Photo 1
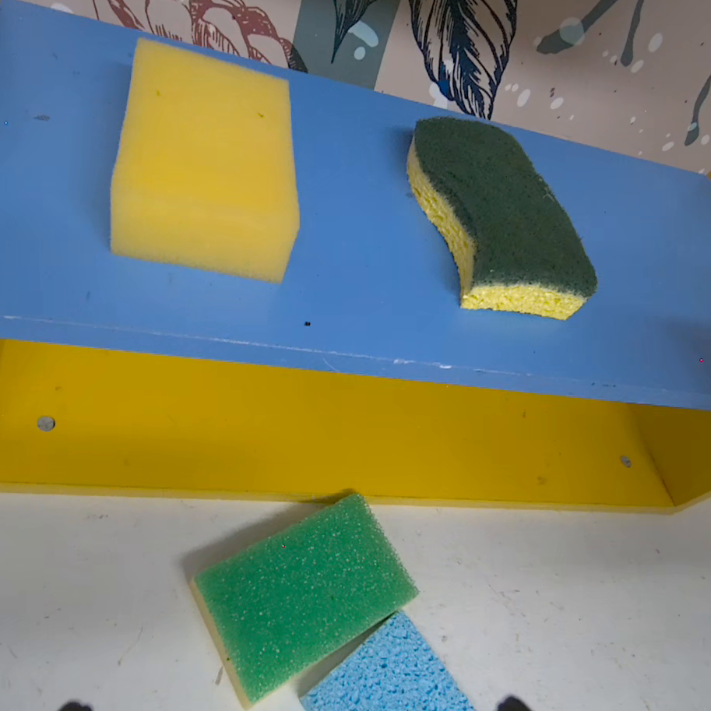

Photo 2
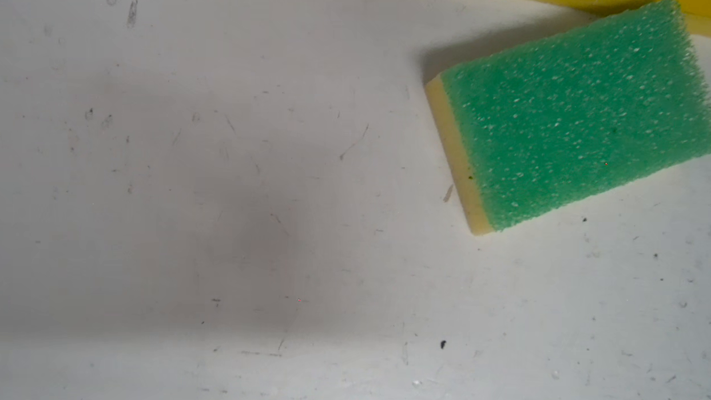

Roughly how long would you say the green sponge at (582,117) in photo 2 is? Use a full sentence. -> The overall length of the green sponge at (582,117) in photo 2 works out to 0.117 m.
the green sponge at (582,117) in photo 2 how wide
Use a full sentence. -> In reality, the green sponge at (582,117) in photo 2 is 0.065 m wide.
